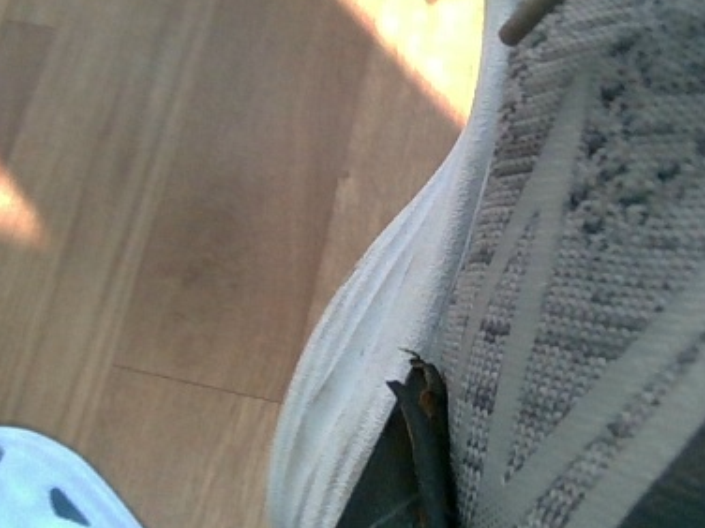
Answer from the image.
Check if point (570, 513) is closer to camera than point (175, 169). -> Yes.
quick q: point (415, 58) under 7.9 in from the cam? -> No.
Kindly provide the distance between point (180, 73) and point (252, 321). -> 6.5 in.
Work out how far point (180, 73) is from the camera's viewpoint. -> 18.7 in.
